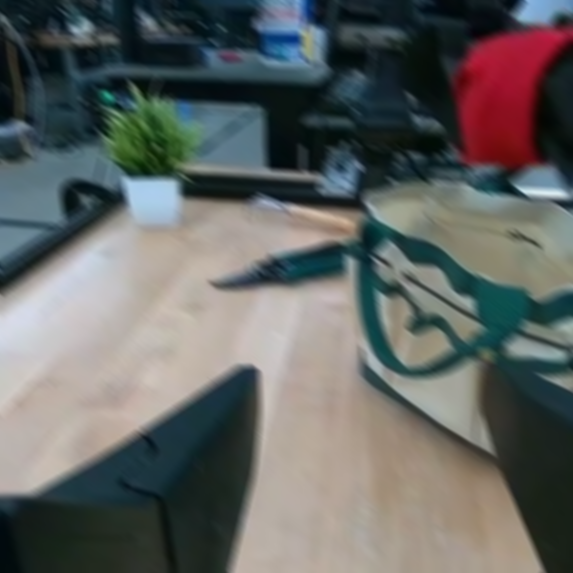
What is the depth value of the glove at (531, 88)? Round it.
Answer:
0.25 metres
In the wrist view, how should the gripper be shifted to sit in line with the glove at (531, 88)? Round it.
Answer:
Right by 0.09 metres / up by 0.06 metres
